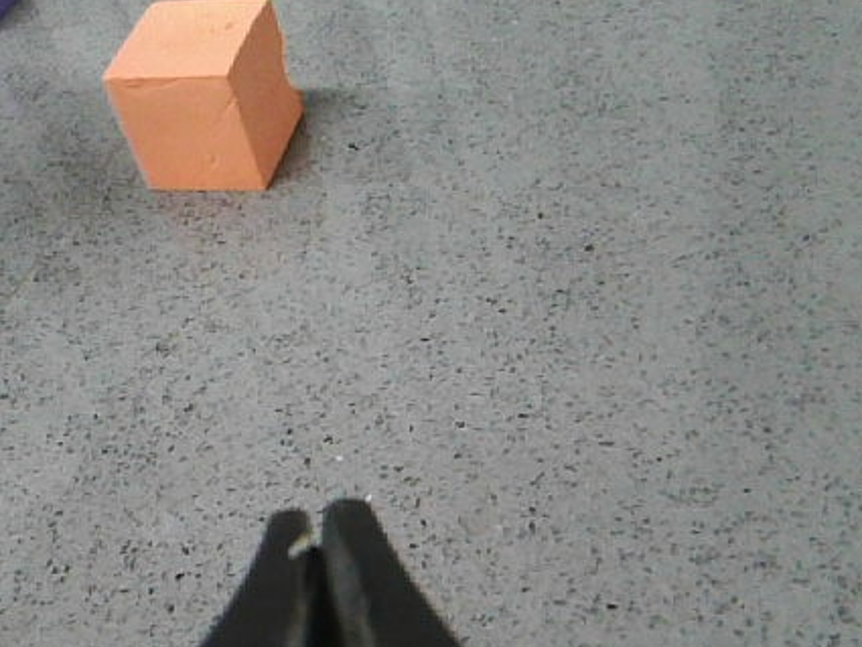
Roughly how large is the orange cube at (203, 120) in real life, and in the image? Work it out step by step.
Physical size ≈ 8.3 cm
Opposite edges: (197, 1), (208, 189)
Size in pixels = sqrt((208 - 197)^2 + (189 - 1)^2) = 188 px
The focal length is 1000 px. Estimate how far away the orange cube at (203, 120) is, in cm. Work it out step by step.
Depth = focal length * physical size / size in pixels = 1000 * 8.3 / 188 = 44.1 cm
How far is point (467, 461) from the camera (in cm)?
32.5
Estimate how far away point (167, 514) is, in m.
0.337
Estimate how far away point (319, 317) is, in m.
0.385
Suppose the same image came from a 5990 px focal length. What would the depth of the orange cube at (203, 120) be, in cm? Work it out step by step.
Depth = focal length * physical size / size in pixels = 5990 * 8.3 / 188 = 264.5 cm
